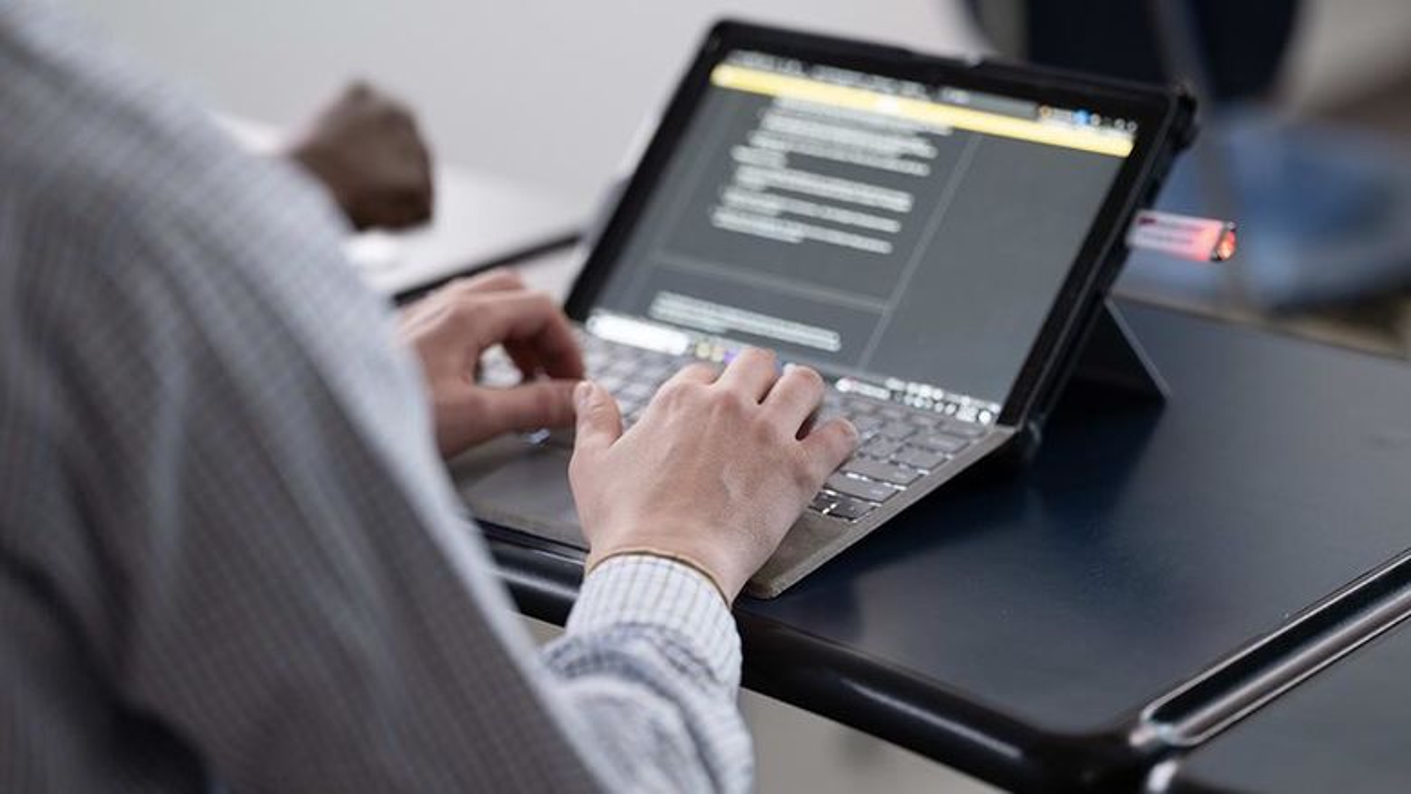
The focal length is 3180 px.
I need to know which is nearer the camera, the detachable keyboard or the shirt cuff.
A: the detachable keyboard
B: the shirt cuff
Answer: B
Compared to pixel column 236, row 478, how much farther from the lens is pixel column 918, row 427?
A: 0.23 m
B: 0.05 m
C: 0.49 m
D: 0.11 m
Answer: C
Depth of pixel column 726, row 425 from the viewer?
A: 1.65 m
B: 2.67 m
Answer: A
What's the depth of pixel column 981, row 442 in this frame?
A: 1.77 m
B: 2.84 m
C: 4.55 m
Answer: A
How distant is the detachable keyboard seen at column 874, row 420 from the shirt cuff seen at column 661, row 606?
A: 1.35 m
B: 0.66 m
C: 2.79 m
D: 0.32 m
Answer: D
I'd like to know the distance between pixel column 981, row 442 and pixel column 236, row 478.
A: 2.73 m
B: 5.94 m
C: 1.26 m
D: 0.58 m
Answer: D
Could you tell me how far apart pixel column 726, row 425 and pixel column 918, row 427 really are?
A: 0.30 m
B: 0.17 m
Answer: B
